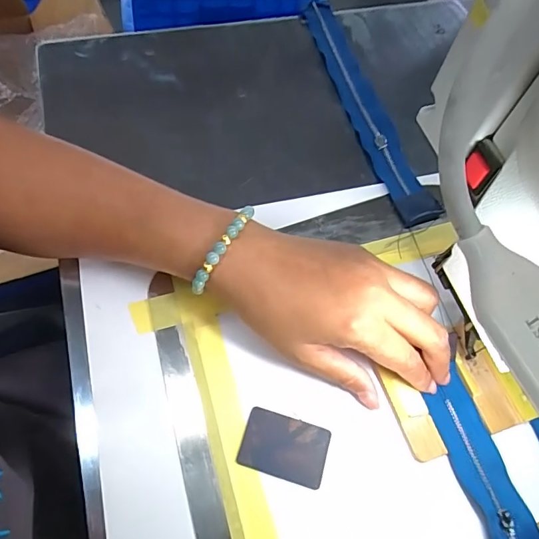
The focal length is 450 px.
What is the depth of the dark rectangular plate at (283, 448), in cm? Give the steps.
Opposite edges: (243, 434), (325, 461)
True size ≈ 5.2 cm
Size in pixels = √((325 − 243)² + (461 − 434)²) = 86 px
Depth = focal length × true size / size in pixels = 450 × 5.2 / 86 = 27.2 cm
